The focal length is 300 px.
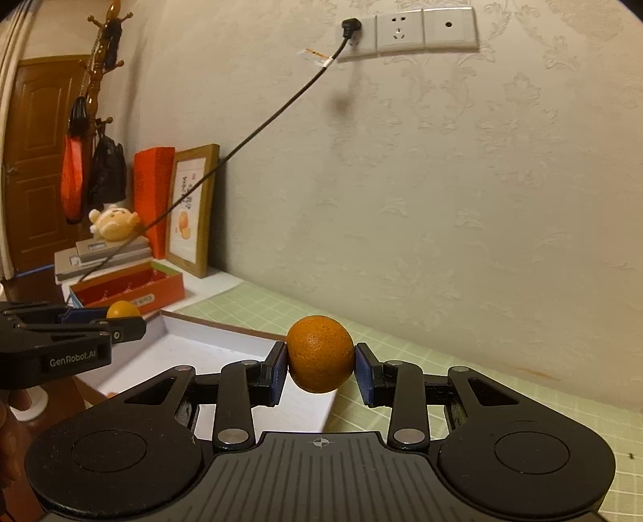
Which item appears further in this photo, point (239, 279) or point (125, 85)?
point (125, 85)

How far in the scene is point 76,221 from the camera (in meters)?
1.05

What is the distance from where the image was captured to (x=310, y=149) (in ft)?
1.80

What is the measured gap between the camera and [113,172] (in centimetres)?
105.0

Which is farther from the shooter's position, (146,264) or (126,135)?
(126,135)

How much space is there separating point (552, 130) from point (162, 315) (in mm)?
677

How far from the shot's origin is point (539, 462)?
0.131 feet

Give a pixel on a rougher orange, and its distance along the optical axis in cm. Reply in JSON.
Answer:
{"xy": [320, 353], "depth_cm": 12.7}

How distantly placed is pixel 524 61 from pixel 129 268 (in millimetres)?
907

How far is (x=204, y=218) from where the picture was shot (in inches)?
28.14

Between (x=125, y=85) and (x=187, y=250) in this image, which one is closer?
(x=187, y=250)

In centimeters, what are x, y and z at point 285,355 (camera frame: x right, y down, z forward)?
(-1.6, 3.5, 13.0)

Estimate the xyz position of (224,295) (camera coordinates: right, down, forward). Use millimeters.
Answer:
(-210, 38, 629)

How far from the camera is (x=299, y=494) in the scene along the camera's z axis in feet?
0.14

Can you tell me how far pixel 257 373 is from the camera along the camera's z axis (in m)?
0.10

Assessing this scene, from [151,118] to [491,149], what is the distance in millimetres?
1237

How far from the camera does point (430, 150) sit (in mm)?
411

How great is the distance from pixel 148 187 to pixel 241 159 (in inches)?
16.19
